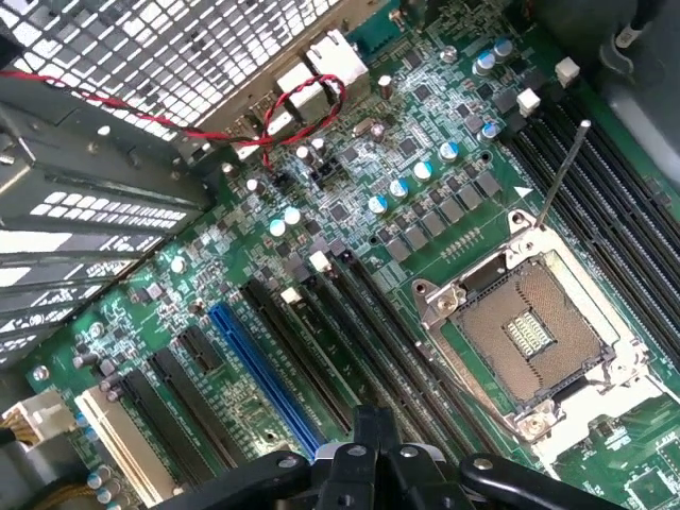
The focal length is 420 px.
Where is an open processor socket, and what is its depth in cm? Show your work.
Position in the image: (531, 340)
Endpoints: (470, 389), (600, 289)
Size in pixels = sqrt((600 - 470)^2 + (389 - 289)^2) = 164 px
Actual size ≈ 7.7 cm
Distance = focal length * actual size / size in pixels = 420 * 7.7 / 164 = 19.7 cm
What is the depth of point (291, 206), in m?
0.211
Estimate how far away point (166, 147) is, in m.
0.180
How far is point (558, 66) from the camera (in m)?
0.177
